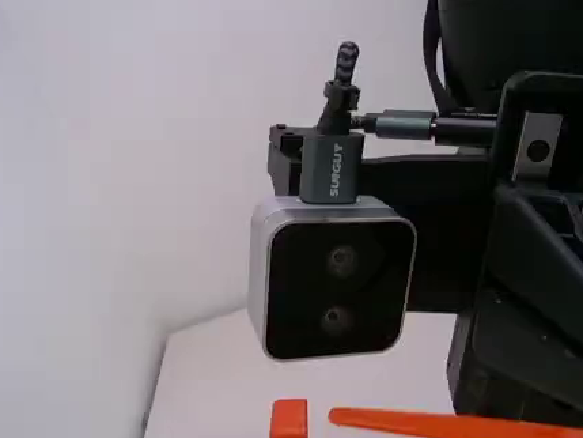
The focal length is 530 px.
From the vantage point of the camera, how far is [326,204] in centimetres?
13.9

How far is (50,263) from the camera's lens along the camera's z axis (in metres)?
0.650

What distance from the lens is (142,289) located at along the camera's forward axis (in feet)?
2.962

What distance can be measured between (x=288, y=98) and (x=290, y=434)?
835 mm

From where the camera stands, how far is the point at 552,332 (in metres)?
0.115

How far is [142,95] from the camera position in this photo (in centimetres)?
85.6

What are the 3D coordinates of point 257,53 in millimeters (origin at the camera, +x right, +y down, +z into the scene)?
(-53, -259, 853)

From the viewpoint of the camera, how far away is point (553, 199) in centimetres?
12.3

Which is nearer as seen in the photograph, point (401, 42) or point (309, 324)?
point (309, 324)

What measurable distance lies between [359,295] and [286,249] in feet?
0.076

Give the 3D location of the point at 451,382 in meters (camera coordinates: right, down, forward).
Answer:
(0.051, 0.052, 0.163)

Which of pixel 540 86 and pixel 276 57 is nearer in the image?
pixel 540 86

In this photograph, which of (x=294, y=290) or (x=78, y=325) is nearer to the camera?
(x=294, y=290)

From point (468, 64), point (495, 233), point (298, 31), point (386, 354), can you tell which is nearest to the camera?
point (495, 233)

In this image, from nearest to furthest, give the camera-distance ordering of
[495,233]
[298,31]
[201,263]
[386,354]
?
[495,233]
[386,354]
[298,31]
[201,263]

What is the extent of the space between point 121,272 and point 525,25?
76.6 cm

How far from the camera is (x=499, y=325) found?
0.440ft

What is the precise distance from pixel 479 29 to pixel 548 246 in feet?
0.344

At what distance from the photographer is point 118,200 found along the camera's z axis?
0.909 metres

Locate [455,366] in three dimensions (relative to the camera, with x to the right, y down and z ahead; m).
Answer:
(0.051, 0.045, 0.160)

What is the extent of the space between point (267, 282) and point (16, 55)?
2.647 feet

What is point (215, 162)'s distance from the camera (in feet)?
2.978

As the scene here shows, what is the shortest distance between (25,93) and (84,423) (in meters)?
0.472
